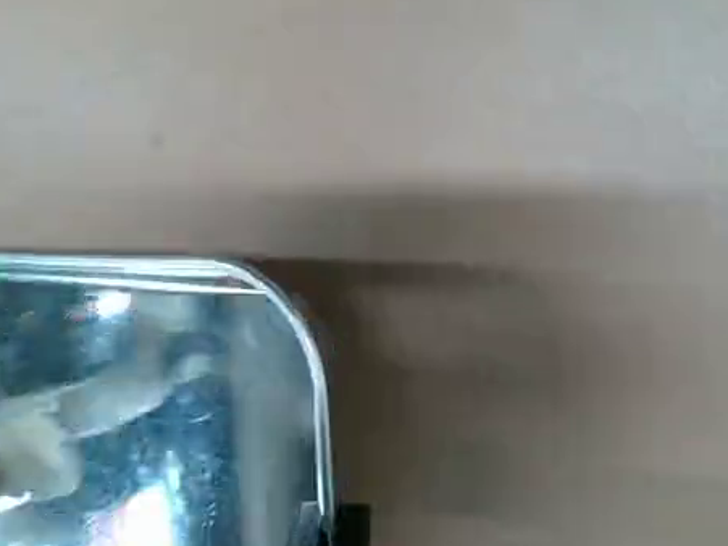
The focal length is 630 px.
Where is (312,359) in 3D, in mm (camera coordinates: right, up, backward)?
(-11, -19, -137)

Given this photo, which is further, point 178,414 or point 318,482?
point 178,414

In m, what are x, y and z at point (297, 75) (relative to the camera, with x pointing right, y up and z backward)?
(-0.021, 0.062, -0.199)

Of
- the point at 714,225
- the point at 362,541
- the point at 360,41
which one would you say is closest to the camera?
the point at 362,541

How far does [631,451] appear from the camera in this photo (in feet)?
0.61

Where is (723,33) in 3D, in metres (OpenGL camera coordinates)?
(0.093, 0.062, -0.163)

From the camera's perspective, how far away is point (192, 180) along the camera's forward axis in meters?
0.22

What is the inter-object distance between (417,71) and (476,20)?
2.2 centimetres

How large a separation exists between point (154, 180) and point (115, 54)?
0.04m

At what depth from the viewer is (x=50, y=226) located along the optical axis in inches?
9.37

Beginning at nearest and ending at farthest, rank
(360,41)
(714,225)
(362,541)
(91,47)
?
(362,541) < (714,225) < (360,41) < (91,47)

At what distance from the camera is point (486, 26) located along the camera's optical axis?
0.18 meters

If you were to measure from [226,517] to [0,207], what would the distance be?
0.15m

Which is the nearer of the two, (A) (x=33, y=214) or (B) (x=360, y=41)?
(B) (x=360, y=41)

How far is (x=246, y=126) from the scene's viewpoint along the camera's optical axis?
0.21 metres

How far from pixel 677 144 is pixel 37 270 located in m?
0.19

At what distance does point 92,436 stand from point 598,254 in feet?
0.54

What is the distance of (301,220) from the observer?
20.7 centimetres

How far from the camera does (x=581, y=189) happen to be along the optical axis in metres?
0.18

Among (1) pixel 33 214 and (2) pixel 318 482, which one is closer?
(2) pixel 318 482

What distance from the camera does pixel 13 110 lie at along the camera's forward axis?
234mm

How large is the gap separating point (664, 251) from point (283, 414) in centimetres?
11.7

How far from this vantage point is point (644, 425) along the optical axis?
18.4 cm
